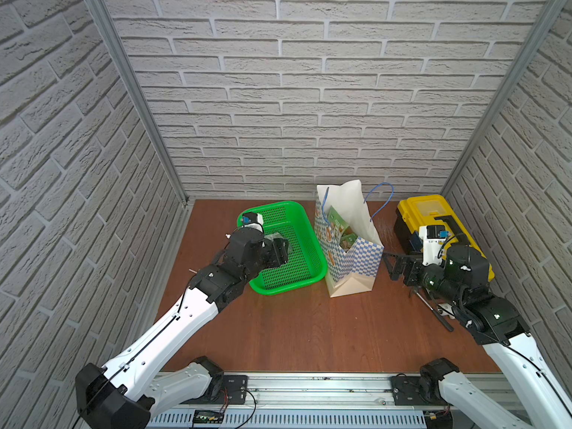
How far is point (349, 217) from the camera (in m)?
1.05
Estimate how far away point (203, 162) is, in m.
1.12
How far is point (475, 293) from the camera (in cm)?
49.8
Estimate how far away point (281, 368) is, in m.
0.80
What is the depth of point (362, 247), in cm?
78.1
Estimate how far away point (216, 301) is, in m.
0.49
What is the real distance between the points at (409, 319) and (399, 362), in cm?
14.4
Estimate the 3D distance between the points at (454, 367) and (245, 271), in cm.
56.3
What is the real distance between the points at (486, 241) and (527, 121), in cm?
40.1
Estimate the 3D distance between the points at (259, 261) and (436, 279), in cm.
38.7
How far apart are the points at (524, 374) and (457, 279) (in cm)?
16.6
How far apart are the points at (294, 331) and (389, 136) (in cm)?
78.2
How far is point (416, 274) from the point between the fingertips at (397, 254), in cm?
10.3
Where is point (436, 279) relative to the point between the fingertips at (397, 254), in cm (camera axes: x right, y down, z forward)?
3.4, 3.9, -13.5
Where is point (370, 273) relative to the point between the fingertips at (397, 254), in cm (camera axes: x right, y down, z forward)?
-3.0, 7.6, 14.8
